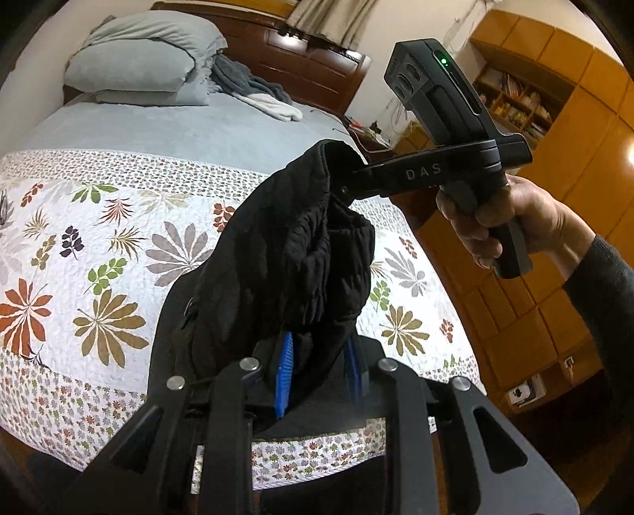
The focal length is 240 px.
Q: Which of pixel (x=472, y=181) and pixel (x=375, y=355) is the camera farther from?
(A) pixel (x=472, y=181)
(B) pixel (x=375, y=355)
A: (A)
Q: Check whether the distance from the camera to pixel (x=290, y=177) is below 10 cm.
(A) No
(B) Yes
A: (A)
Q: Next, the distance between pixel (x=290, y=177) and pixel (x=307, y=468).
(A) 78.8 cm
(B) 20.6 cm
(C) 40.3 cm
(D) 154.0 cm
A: (C)
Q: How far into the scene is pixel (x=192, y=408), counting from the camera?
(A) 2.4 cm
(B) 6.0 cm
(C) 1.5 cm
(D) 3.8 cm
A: (B)
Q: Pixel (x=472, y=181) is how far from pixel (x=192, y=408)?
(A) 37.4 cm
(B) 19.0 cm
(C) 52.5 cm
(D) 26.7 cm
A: (B)
